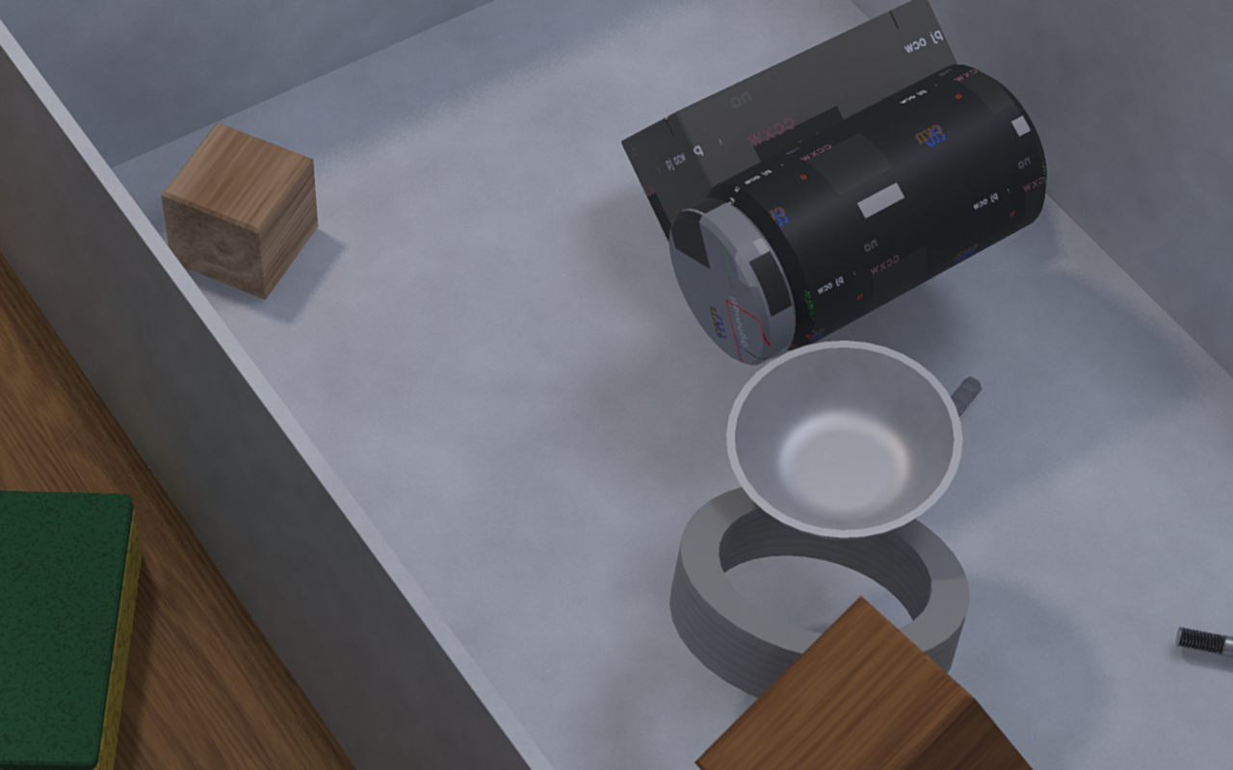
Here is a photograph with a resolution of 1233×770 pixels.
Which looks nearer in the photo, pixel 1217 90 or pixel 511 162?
pixel 1217 90

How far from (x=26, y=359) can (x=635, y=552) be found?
10.29 inches

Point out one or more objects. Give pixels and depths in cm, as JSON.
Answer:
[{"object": "bolt", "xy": [1204, 641], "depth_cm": 94.8}, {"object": "bowl", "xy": [844, 440], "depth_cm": 92.3}]

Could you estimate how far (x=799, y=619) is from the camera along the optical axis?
0.957 m

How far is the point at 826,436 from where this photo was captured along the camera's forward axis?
0.924 m

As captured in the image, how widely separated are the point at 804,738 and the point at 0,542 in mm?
317

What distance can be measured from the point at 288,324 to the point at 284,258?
1.14 inches

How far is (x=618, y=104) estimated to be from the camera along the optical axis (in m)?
1.115

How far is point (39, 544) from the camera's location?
0.920 m

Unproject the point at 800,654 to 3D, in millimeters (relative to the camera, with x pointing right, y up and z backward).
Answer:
(62, -90, -839)

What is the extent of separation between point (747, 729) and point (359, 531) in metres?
0.140

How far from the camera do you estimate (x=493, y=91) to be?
111.6 cm

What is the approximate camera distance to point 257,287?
1033mm

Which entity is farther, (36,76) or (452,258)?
(452,258)

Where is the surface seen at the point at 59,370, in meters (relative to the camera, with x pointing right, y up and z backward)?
(-0.225, 0.006, -1.016)

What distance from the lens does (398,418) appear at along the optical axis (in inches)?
39.59

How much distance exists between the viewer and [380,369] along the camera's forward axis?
1.020 m

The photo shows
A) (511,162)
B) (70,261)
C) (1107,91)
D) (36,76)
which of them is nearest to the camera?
(36,76)
